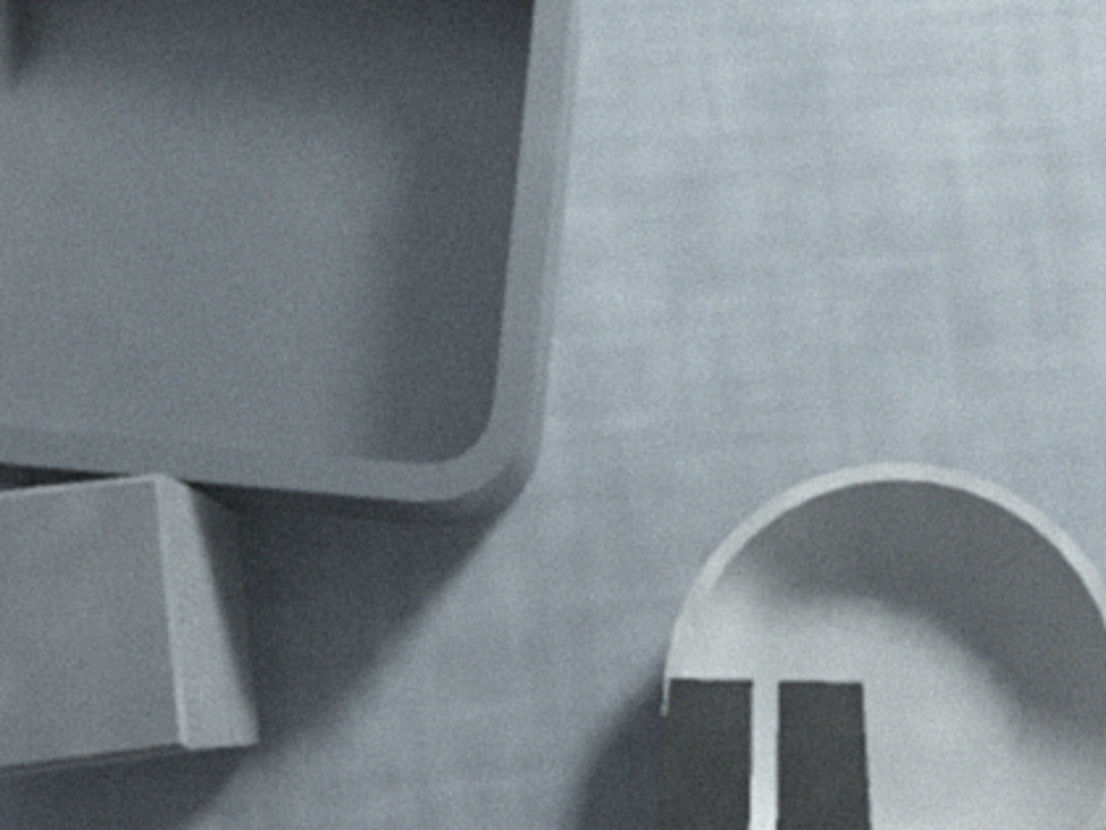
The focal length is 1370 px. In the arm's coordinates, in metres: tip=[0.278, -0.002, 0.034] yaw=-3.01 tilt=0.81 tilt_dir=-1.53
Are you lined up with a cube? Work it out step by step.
Cube: pixel (66, 629)
Where the gripper would land, going straight down: (712, 717)
Gap right in the image: about -0.101 m
Gap up in the image: about 0.011 m
Image right, in the arm's axes = (cos(yaw), sin(yaw)) = (cos(-3.01), sin(-3.01)) = (-0.991, -0.131)
Image up, in the arm's axes = (-sin(yaw), cos(yaw)) = (0.131, -0.991)
Move = gap right * image right + gap up * image up = -0.101 * (-0.991, -0.131) + 0.011 * (0.131, -0.991) = (0.102, 0.002) m
New position = tip + move = (0.278, -0.002) + (0.102, 0.002) = (0.380, 0.000) m
Length of the move = sqrt(0.102^2 + 0.002^2) = 0.102 m
Lined up (within 0.02 m)? 0.102 >= 0.02, so no
